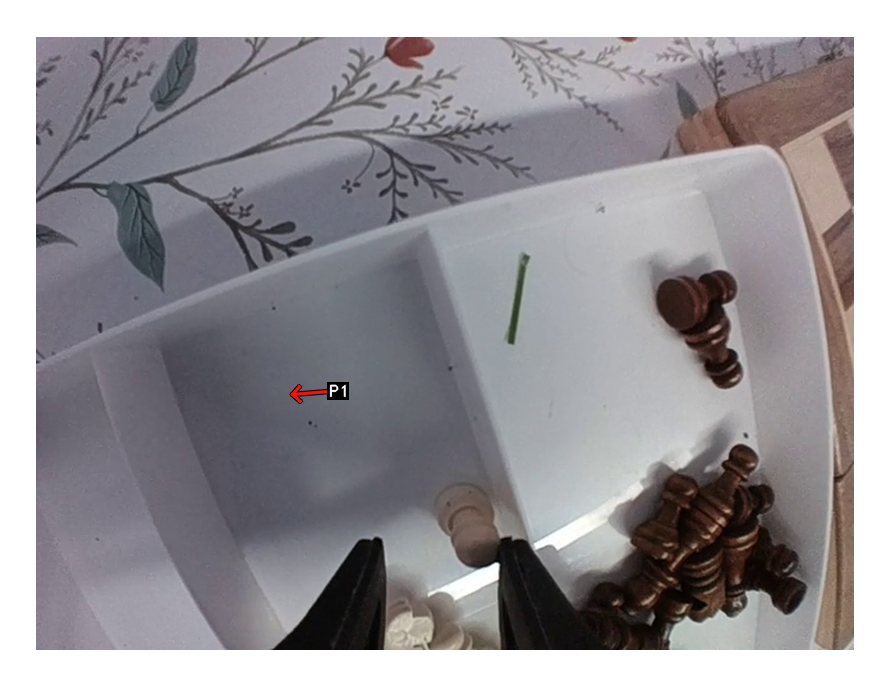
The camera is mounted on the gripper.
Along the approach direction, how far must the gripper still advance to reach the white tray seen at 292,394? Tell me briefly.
Roughly 3.1 cm.
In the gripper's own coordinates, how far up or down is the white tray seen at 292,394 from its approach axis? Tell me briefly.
Go 2.5 cm up.
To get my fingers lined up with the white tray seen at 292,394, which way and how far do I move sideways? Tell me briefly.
4.0 cm to the left, roughly.
